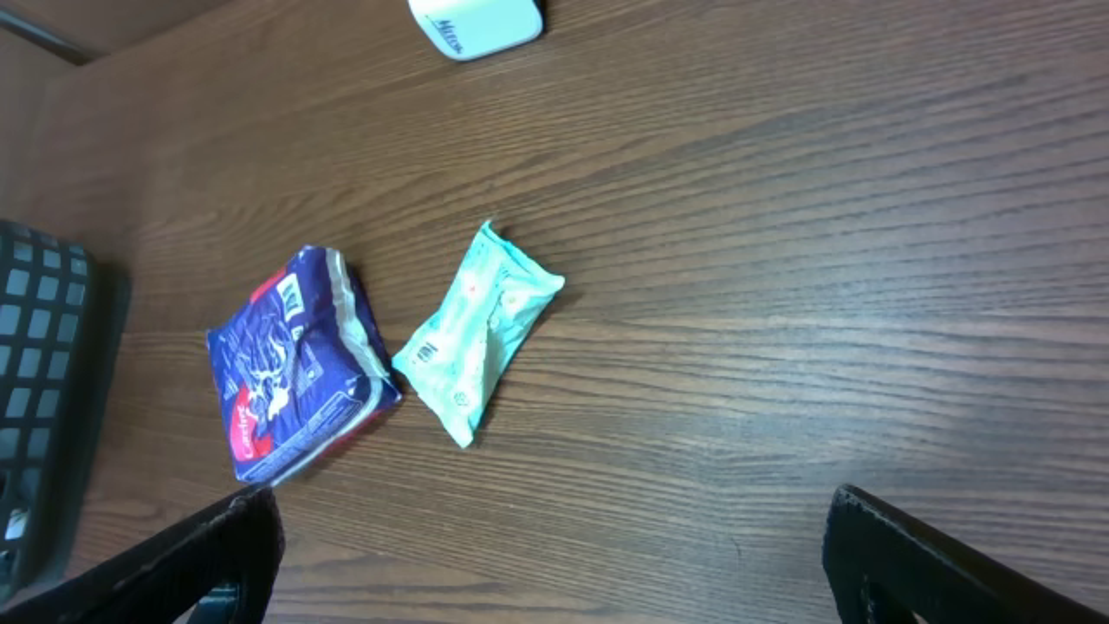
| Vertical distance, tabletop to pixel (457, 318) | 2.6 centimetres. |
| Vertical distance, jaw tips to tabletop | 23.3 centimetres. |
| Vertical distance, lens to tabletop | 32.2 centimetres. |
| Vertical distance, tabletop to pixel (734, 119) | 0.0 centimetres. |
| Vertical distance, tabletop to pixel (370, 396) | 3.5 centimetres. |
